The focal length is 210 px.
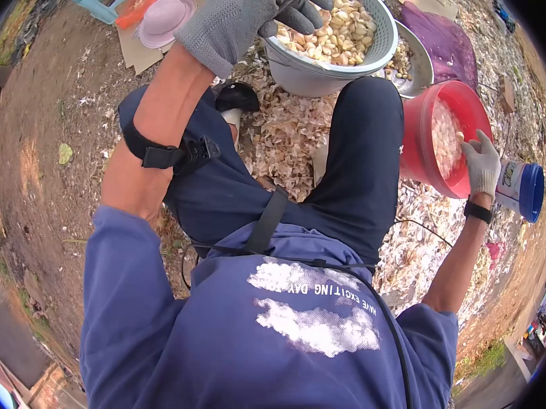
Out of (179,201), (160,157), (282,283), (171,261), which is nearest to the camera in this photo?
(160,157)

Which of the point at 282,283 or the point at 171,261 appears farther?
the point at 171,261

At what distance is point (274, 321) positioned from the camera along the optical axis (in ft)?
0.600

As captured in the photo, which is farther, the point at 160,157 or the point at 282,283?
the point at 282,283

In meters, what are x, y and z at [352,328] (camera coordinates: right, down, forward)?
(0.085, 0.127, 0.180)

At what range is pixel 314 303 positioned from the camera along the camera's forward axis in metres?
0.216

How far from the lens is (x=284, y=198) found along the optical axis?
0.403 m

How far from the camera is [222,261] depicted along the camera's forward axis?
251 millimetres

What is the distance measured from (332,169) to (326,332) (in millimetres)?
281

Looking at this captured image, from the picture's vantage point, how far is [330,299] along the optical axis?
213mm

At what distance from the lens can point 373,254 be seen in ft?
1.266

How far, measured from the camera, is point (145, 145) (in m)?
0.168

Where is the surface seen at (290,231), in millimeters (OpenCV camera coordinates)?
(31, 47, 363)

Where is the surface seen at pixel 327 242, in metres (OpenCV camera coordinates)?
(0.092, 0.064, 0.343)

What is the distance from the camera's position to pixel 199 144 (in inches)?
9.29

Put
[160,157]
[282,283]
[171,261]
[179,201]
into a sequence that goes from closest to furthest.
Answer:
[160,157] < [282,283] < [179,201] < [171,261]

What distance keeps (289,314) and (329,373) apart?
8.0 cm

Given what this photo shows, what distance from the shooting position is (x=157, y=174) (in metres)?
0.203

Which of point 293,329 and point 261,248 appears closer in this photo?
point 293,329

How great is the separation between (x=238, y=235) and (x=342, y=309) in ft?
0.719

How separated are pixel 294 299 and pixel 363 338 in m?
0.092

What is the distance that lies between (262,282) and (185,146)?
0.181 m

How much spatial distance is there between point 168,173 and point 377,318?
314 mm
